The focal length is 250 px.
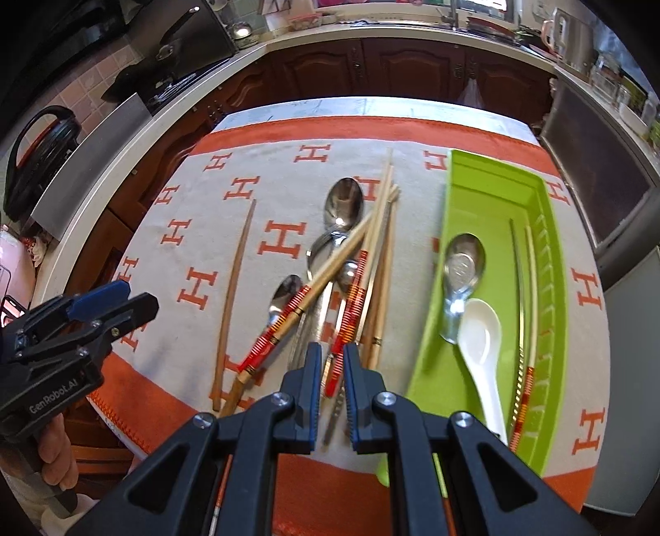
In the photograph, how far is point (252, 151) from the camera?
353 mm

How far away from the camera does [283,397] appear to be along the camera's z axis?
0.08 m

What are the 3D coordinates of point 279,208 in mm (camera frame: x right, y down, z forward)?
(-59, -88, 280)

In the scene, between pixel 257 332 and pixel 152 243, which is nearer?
pixel 257 332

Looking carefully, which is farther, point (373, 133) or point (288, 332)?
point (373, 133)

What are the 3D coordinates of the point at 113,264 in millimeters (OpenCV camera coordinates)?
(-434, -40, 364)

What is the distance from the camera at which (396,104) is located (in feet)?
1.21

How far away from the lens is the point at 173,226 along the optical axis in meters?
0.31

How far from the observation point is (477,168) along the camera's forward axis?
0.726ft

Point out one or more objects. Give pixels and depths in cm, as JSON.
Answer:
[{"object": "tray", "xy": [491, 198], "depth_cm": 23.5}]

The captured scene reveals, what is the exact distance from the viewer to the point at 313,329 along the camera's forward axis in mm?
209

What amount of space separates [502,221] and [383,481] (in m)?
0.26

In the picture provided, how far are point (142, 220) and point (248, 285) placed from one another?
0.955 feet

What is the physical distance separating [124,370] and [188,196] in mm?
273

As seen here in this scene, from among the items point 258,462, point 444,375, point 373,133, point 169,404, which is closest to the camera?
point 258,462

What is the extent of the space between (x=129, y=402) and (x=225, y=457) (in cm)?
26.0

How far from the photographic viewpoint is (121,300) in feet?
0.50

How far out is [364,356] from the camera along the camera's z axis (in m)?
0.19
